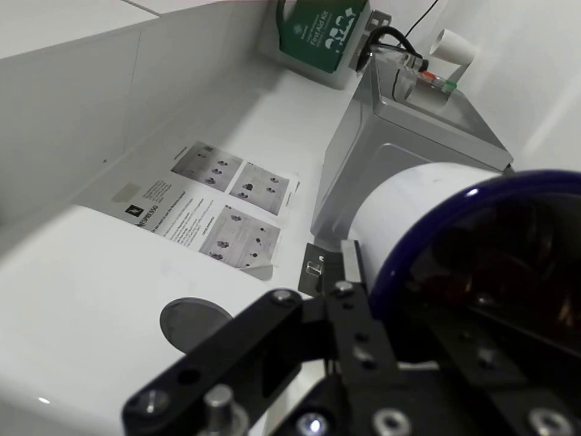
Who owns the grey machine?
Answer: The photo doesn't show who owns the grey machine, so I can't tell.
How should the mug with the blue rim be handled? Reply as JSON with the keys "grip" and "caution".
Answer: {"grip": "firm but gentle", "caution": "keep it upright and avoid knocking it"}
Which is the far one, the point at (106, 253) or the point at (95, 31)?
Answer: point at (95, 31)
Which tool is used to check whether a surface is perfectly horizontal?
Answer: A spirit level
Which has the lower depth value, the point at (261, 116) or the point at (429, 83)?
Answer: point at (429, 83)
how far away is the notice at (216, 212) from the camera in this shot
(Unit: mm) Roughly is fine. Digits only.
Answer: 795
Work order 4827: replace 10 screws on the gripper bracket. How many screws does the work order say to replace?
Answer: 10 screws
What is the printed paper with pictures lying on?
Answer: The white counter
